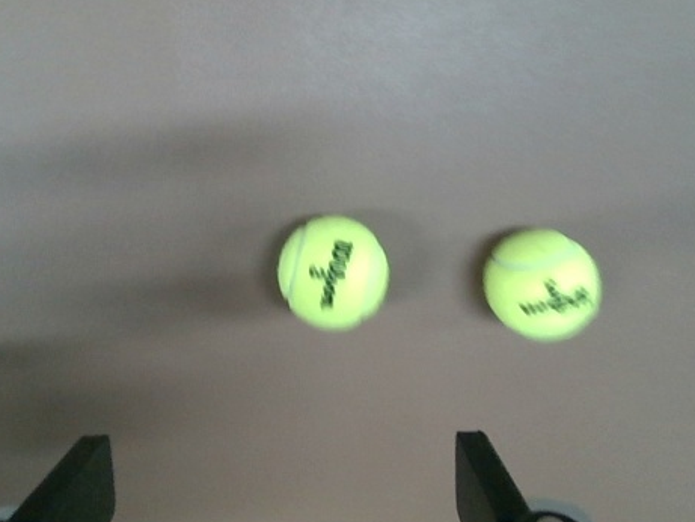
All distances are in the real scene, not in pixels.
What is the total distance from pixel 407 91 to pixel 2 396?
0.35 metres

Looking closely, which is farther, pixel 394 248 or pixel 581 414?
pixel 581 414

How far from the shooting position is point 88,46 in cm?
34.7

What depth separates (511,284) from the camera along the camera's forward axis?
1.180 feet

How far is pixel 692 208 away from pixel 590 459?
0.20 metres

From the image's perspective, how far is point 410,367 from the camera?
1.393 feet

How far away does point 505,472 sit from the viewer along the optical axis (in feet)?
0.43

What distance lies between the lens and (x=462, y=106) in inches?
14.70

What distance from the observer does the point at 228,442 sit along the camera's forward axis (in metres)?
0.43

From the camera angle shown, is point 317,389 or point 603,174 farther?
point 317,389

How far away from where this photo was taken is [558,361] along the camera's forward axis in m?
0.43

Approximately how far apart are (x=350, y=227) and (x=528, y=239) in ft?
0.37

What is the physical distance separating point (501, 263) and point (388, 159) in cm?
9.8

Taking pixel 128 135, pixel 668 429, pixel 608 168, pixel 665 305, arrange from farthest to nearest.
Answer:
1. pixel 668 429
2. pixel 665 305
3. pixel 608 168
4. pixel 128 135

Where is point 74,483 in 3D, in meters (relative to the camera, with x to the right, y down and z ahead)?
(-0.060, 0.049, 0.127)

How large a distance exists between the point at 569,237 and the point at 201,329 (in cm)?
26.1

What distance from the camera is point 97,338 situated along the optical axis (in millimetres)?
402

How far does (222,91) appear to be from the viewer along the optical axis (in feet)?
1.18

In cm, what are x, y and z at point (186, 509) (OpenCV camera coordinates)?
(-12.3, 18.8, 44.6)

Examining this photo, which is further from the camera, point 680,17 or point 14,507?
point 14,507

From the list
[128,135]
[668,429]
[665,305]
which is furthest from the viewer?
[668,429]

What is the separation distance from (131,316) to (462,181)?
0.24 m

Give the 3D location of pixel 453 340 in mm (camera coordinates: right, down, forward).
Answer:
(74, 56, 421)
